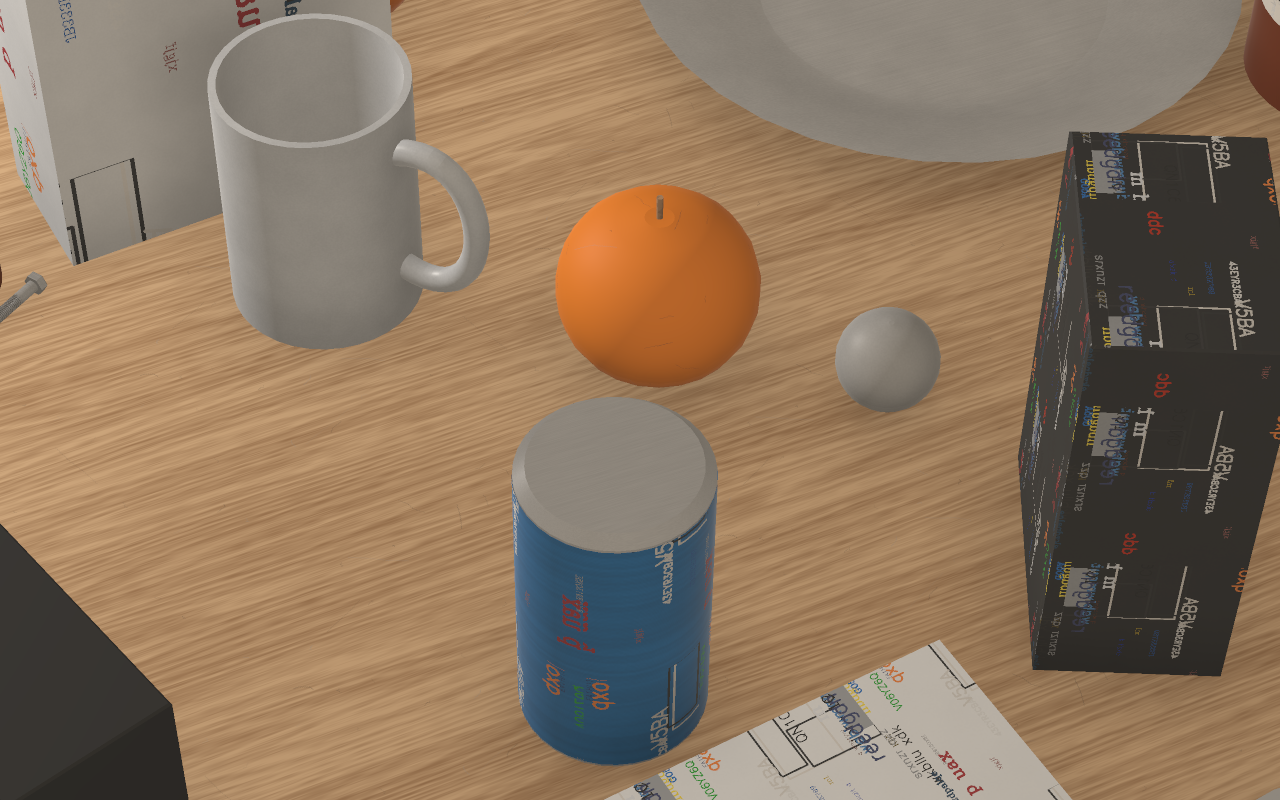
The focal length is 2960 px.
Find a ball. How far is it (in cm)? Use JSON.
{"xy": [887, 359], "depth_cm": 109.8}
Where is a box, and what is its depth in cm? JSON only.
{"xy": [1151, 402], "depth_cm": 93.9}
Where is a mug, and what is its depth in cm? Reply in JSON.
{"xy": [329, 199], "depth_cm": 108.8}
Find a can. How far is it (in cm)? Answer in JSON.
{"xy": [613, 578], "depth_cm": 93.4}
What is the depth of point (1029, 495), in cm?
106.9
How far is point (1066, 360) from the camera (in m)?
0.977
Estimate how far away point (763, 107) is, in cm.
121.3
